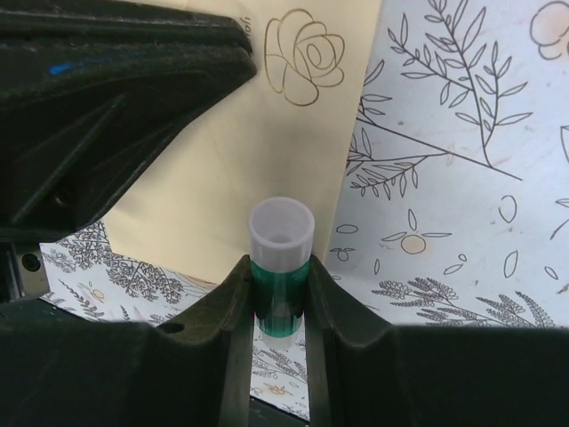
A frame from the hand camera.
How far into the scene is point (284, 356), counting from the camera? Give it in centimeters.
20.0 cm
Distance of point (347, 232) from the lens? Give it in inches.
5.4 in
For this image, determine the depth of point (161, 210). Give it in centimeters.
15.5 cm
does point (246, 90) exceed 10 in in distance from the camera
no
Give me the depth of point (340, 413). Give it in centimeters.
6.6 cm
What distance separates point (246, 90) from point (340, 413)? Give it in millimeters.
95 mm
